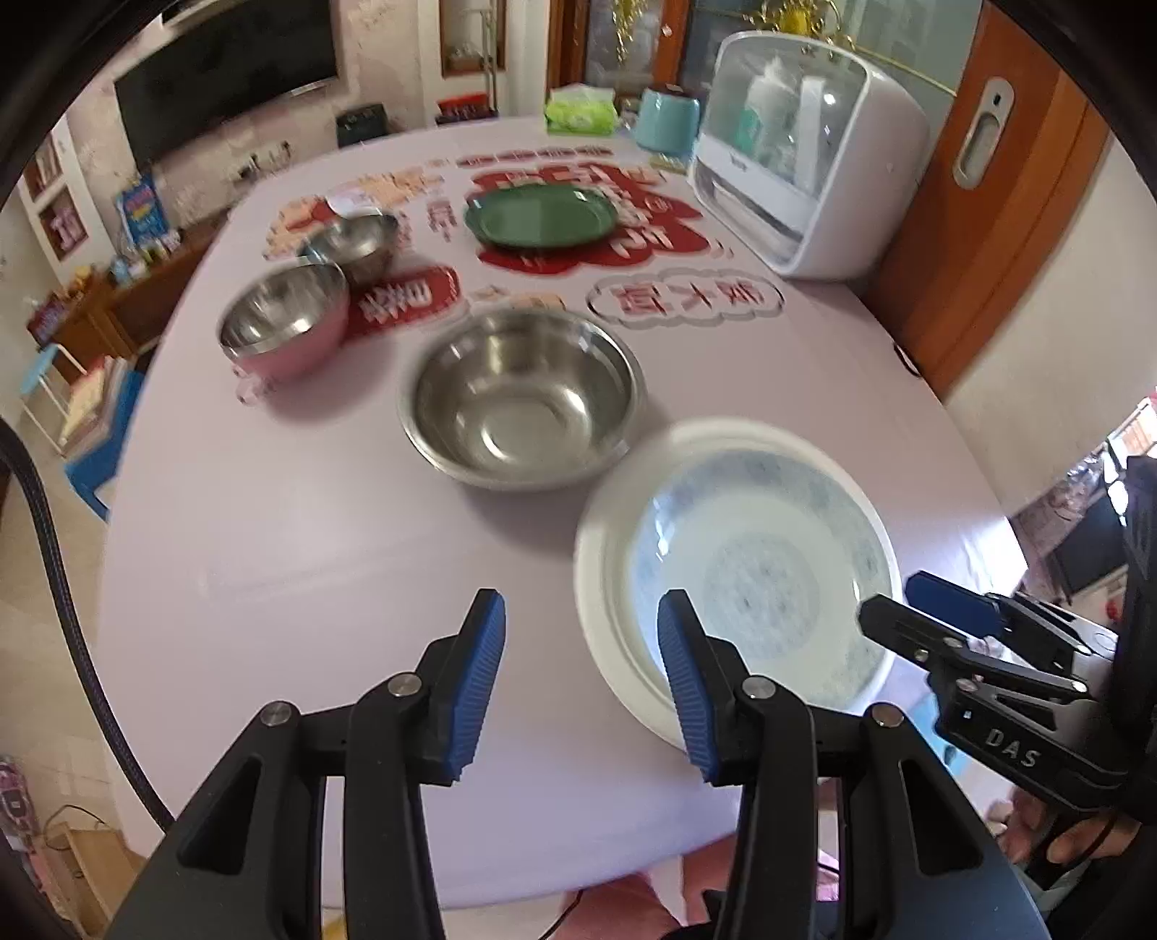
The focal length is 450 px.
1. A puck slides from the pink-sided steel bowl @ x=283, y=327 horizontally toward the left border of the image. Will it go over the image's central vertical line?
No
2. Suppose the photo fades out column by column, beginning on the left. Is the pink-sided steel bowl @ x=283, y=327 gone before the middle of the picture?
Yes
